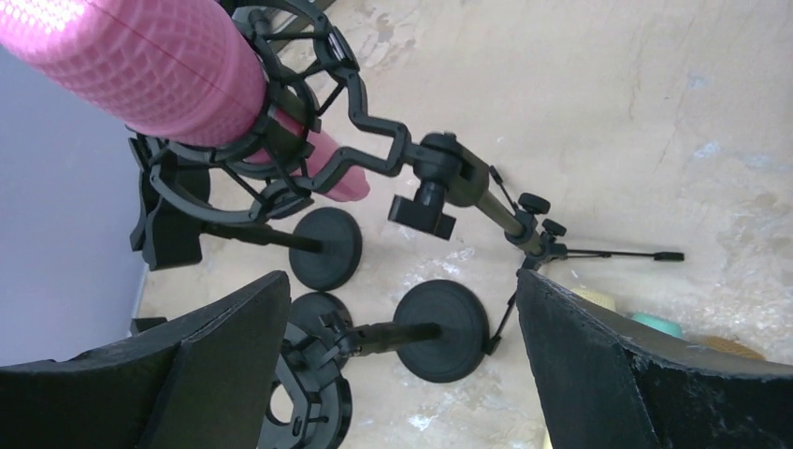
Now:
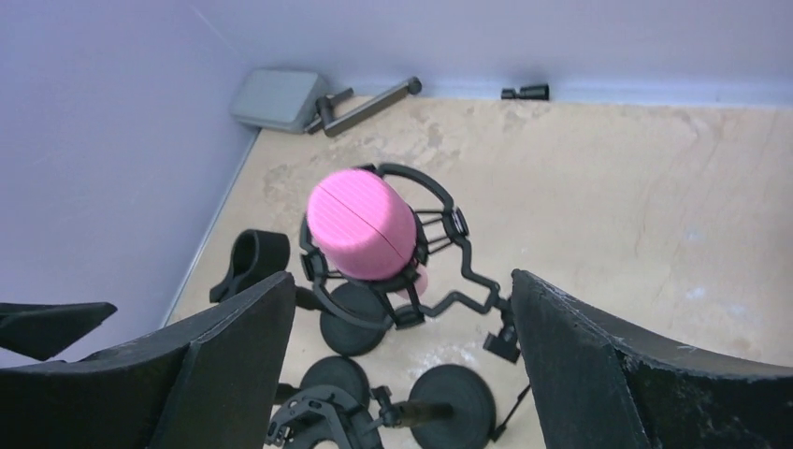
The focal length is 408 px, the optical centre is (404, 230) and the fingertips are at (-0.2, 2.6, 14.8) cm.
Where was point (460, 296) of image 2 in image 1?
[352, 152]
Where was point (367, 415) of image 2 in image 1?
[322, 346]
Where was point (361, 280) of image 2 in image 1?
[182, 143]
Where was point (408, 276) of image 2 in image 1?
[278, 141]
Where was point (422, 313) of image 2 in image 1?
[306, 190]
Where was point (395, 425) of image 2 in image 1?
[353, 352]
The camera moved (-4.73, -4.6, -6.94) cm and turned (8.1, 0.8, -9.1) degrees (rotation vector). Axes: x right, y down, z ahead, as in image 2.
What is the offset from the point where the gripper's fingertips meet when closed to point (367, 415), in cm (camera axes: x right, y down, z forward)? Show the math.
Same point in image 1: (322, 346)
Lens distortion: small
With the camera's turn undone = (322, 346) rotated by (-8.1, -0.8, 9.1) degrees = (289, 396)
Shift in x = 289 - 367 = -78 px
Pixels from centre = 289 - 404 = -115 px
Depth = (focal length × move right - pixels from centre × move ahead) / shift = (408 × (-4.73) - (-115) × (-6.94)) / (-78) = (-1929.84 - 798.1) / (-78) = -2727.94 / (-78) = 35.0 cm
Right of the camera = (x - centre x) × depth / focal length = (367 - 404) × 35.0 / 408 = -3.2 cm
Down from the camera = (y - centre y) × depth / focal length = (415 - 230) × 35.0 / 408 = 15.9 cm
From the fingertips = (right, down, depth) - fingertips = (-3.2, 15.9, 35.0) - (-0.2, 2.6, 14.8) = (-3.0, 13.3, 20.2) cm
Would closing now pinch that exact spot? no
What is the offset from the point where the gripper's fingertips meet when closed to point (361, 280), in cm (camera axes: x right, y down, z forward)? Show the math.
Same point in image 1: (182, 143)
Lens distortion: small
With the camera's turn undone = (182, 143) rotated by (-8.1, -0.8, 9.1) degrees = (192, 168)
Shift in x = 192 - 361 = -169 px
Pixels from centre = 192 - 404 = -212 px
Depth = (focal length × move right - pixels from centre × move ahead) / shift = (408 × (-4.73) - (-212) × (-6.94)) / (-169) = (-1929.84 - 1471.28) / (-169) = -3401.12 / (-169) = 20.1 cm
Right of the camera = (x - centre x) × depth / focal length = (361 - 404) × 20.1 / 408 = -2.1 cm
Down from the camera = (y - centre y) × depth / focal length = (280 - 230) × 20.1 / 408 = 2.5 cm
From the fingertips = (right, down, depth) - fingertips = (-2.1, 2.5, 20.1) - (-0.2, 2.6, 14.8) = (-1.9, -0.1, 5.3) cm
Would closing now pinch that exact spot? no
